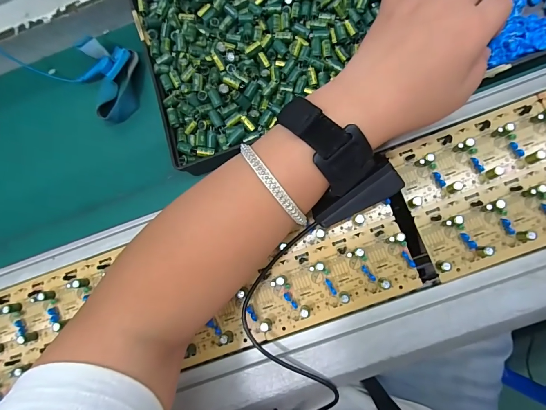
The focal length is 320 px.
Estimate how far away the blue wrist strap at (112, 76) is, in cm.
30.5
